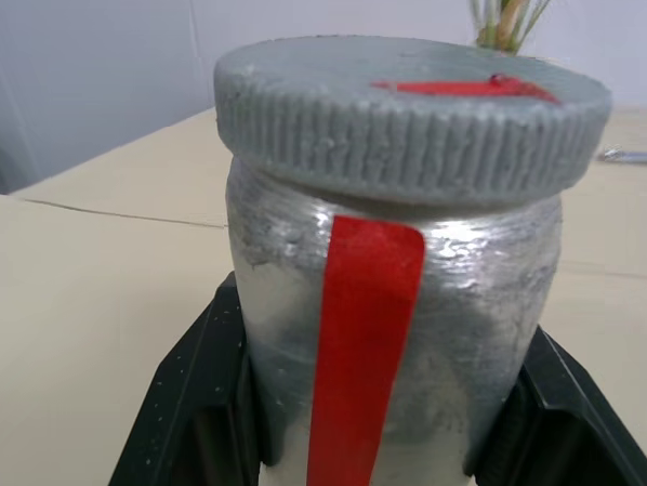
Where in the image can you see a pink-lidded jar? Not found.
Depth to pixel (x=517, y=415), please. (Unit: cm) Approximately 6.1cm.
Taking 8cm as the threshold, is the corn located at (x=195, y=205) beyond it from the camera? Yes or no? Not found.
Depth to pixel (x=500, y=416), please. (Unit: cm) Approximately 6.4cm.
